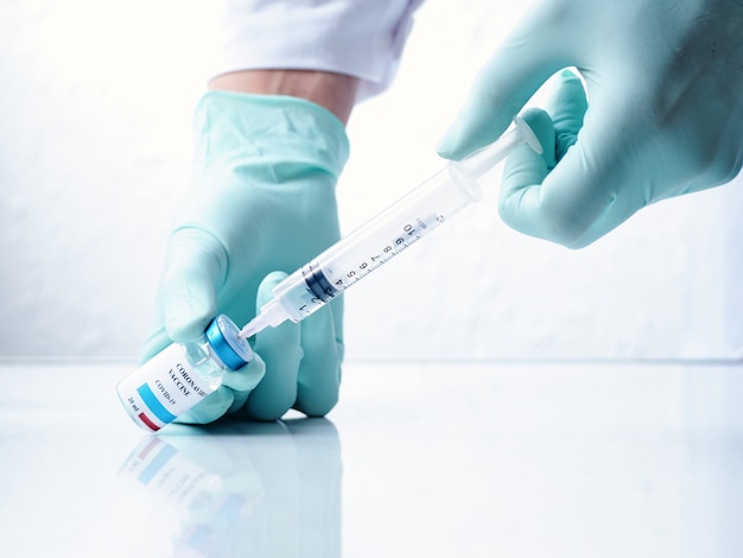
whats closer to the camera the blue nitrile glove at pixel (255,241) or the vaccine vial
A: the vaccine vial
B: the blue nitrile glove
A

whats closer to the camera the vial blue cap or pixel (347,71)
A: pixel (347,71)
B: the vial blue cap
B

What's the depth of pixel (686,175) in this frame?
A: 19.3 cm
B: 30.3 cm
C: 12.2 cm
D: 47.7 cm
D

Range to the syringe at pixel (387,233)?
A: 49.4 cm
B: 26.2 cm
A

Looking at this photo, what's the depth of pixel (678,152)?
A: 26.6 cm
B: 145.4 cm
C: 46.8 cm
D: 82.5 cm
C

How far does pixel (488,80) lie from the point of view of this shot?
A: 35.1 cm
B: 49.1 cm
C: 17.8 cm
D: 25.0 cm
B

